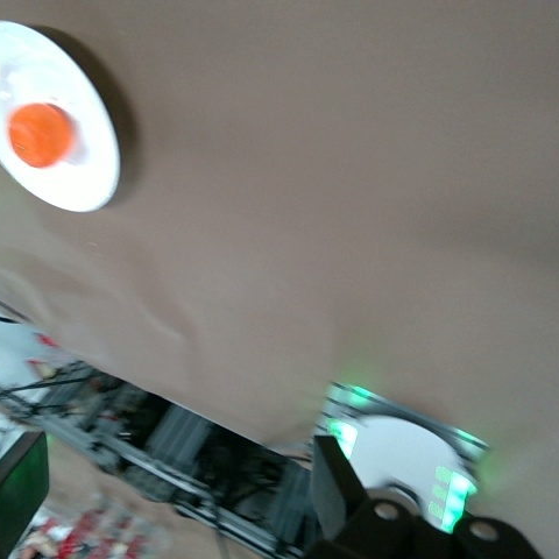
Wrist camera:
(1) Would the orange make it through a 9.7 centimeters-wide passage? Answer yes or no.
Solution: yes
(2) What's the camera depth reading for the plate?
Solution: about 51.2 centimeters
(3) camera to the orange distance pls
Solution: about 50.8 centimeters
